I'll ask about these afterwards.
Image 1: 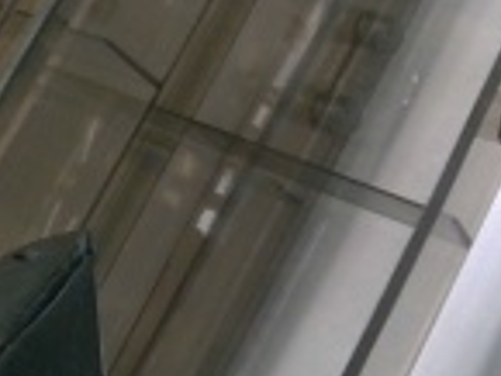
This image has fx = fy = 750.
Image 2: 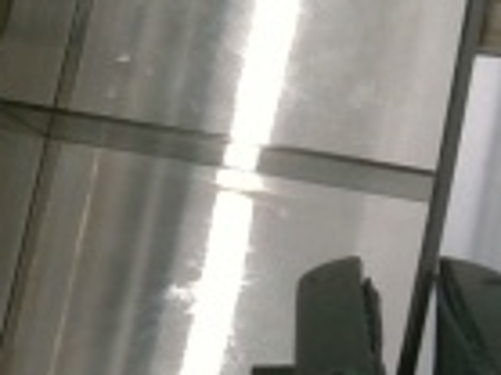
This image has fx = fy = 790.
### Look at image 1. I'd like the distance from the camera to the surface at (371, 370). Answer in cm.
18.5 centimeters

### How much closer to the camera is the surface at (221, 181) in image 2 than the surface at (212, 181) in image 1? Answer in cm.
3.0 centimeters

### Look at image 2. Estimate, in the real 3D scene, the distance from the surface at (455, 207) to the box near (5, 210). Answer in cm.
8.9 centimeters

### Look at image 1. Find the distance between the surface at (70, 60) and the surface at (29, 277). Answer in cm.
6.3 centimeters

